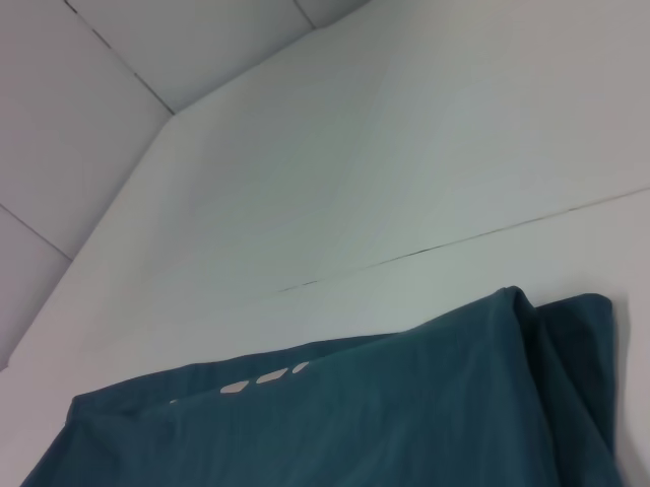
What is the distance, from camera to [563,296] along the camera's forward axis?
35.6 centimetres

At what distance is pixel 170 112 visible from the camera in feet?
4.133

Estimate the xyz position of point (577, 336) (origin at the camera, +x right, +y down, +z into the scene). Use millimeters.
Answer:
(128, 47, 323)

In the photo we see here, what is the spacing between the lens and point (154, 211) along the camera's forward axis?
0.926 m

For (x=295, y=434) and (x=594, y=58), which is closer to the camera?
(x=295, y=434)

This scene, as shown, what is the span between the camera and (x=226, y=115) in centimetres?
102.4

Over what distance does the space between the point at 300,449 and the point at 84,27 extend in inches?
39.93

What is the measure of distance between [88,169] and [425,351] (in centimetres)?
89.0

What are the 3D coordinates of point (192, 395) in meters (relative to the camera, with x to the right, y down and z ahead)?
(-0.117, 0.126, 0.523)

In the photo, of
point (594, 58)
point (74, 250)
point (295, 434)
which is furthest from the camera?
point (74, 250)

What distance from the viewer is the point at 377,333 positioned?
434 millimetres

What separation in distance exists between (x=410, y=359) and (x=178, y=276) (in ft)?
1.302

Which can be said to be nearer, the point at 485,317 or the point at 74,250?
the point at 485,317

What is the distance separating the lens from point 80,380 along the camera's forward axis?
69.2 centimetres

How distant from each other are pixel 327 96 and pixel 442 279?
0.435 metres

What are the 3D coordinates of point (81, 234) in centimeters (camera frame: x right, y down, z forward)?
(-42.8, -2.0, 106.7)

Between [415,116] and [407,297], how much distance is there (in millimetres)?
244

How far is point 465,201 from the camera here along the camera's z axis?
472 mm

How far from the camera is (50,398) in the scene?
2.339ft

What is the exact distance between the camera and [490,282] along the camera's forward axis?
399 mm

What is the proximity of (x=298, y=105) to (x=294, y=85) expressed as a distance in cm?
7.9

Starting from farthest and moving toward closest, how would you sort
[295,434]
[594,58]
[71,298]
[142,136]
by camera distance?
[142,136]
[71,298]
[594,58]
[295,434]

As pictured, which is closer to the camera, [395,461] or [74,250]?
[395,461]
